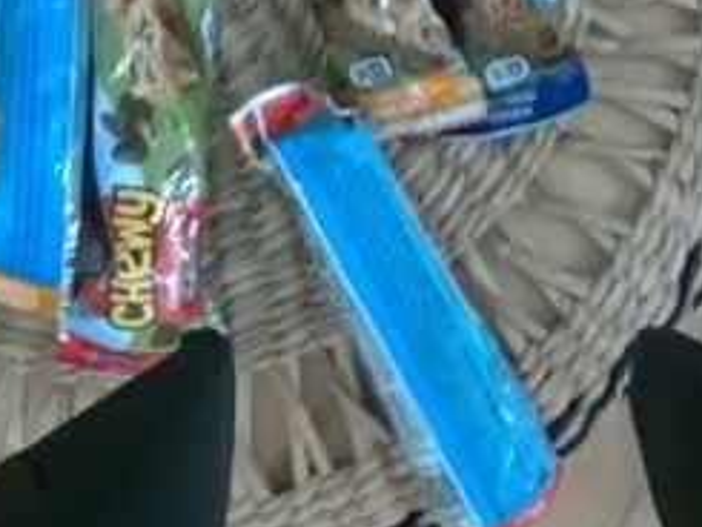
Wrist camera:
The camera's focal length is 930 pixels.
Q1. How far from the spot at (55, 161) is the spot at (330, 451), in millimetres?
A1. 102 mm.

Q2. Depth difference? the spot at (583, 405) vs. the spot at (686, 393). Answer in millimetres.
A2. 162 mm.

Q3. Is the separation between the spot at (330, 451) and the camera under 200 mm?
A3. No.

